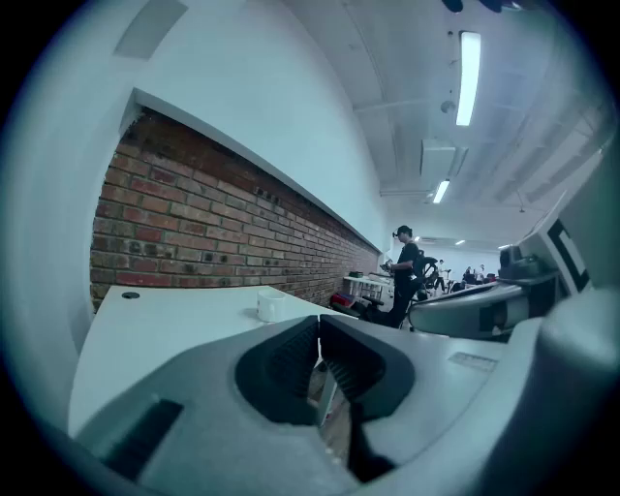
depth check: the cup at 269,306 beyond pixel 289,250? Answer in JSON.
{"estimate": false}

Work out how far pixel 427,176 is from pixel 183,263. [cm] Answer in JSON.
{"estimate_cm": 366.2}

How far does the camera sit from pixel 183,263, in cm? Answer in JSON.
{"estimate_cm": 50.7}

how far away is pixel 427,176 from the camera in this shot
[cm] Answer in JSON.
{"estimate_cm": 230.7}

